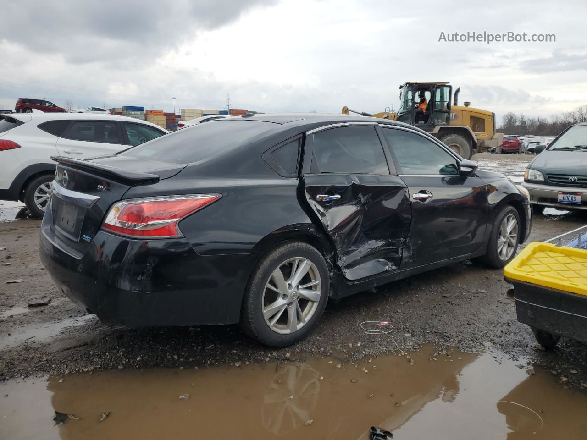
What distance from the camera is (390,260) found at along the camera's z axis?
12.4 ft

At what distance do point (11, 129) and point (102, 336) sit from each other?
5216mm

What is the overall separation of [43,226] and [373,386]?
2428 millimetres

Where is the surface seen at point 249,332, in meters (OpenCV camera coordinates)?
(-0.28, 0.71, 3.00)

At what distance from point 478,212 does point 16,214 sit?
7131mm

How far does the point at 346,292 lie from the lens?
11.6ft

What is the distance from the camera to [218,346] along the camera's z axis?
3225 millimetres

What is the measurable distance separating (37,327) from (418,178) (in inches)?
125

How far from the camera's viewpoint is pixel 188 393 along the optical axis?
2.69 metres

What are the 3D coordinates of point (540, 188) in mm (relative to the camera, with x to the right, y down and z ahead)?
(4229, -538, 8133)

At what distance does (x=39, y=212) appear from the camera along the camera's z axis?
727cm

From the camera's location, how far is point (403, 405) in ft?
8.58

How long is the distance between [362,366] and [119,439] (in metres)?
1.46

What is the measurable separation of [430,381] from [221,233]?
5.04 feet

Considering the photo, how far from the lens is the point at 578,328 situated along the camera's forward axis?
267 cm

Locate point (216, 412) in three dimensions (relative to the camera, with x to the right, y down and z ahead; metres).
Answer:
(-0.41, 1.02, 2.52)

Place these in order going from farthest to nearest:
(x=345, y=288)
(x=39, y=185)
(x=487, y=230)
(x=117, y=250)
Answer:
(x=39, y=185), (x=487, y=230), (x=345, y=288), (x=117, y=250)

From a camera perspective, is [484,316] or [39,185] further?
[39,185]

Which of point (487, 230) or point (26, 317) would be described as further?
point (487, 230)

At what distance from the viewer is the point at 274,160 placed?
319 cm

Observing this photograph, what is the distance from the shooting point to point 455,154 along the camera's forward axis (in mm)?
4645

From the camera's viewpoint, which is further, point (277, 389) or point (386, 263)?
point (386, 263)

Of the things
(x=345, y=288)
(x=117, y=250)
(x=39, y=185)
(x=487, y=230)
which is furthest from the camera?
(x=39, y=185)
